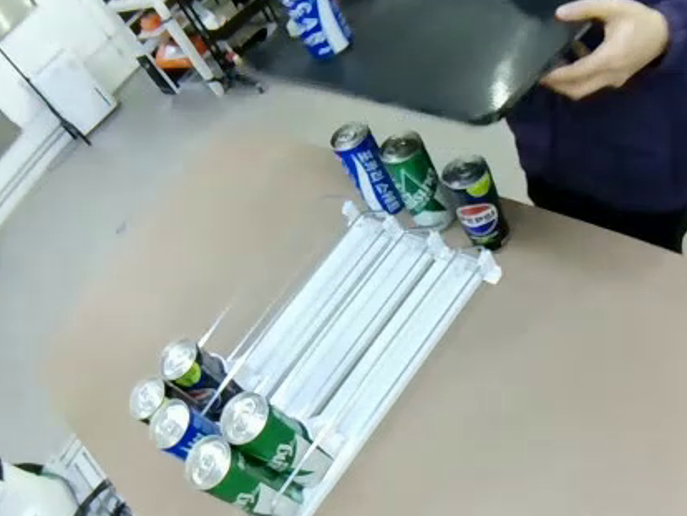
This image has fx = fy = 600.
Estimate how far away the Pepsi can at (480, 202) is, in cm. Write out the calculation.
True span ≈ 5.1 cm
Opposite edges: (456, 213), (499, 194)
Span in pixels = √((499 − 456)² + (213 − 194)²) = 47 px
Depth = focal length × true span ÷ span in pixels = 600 × 5.1 ÷ 47 = 65.1 cm
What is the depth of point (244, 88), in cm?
291.9
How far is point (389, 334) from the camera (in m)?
0.682
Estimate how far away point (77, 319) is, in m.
0.948
